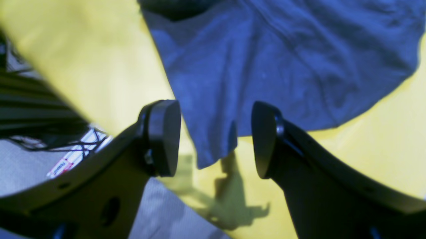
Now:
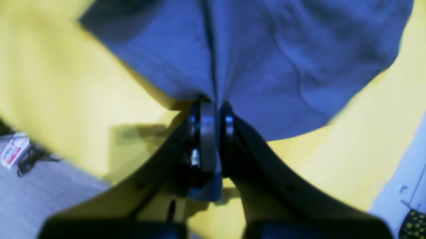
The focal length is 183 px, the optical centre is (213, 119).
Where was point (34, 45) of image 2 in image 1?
[116, 54]
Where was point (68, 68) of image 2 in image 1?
[135, 71]
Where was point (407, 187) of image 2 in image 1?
out of view
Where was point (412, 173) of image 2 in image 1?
out of view
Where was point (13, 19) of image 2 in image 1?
[105, 37]
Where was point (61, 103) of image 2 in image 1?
[128, 96]
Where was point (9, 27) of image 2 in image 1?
[102, 42]
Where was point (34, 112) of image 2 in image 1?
[109, 102]
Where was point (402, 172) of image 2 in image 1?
out of view
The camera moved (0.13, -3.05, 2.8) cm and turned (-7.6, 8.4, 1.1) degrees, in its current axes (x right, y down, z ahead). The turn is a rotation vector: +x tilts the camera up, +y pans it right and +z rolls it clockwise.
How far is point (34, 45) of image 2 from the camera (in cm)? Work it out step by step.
Match in image 1: (116, 54)
Lens distortion: small
With the camera's turn undone = (116, 54) rotated by (7.6, -8.4, -1.1) degrees = (69, 19)
Shift in x = 69 - 34 = 35 px
Pixels from centre = 69 - 213 = -144 px
Depth = (focal length * move right - pixels from centre * move ahead) / shift = (183 * 0.13 - (-144) * 2.8) / 35 = (23.79 - (-403.2)) / 35 = 426.99 / 35 = 12.2 cm
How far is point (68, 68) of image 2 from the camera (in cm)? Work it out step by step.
Match in image 1: (135, 71)
Lens distortion: small
With the camera's turn undone = (135, 71) rotated by (7.6, -8.4, -1.1) degrees = (95, 41)
Shift in x = 95 - 68 = 27 px
Pixels from centre = 95 - 213 = -118 px
Depth = (focal length * move right - pixels from centre * move ahead) / shift = (183 * 0.13 - (-118) * 2.8) / 27 = (23.79 - (-330.4)) / 27 = 354.19 / 27 = 13.1 cm
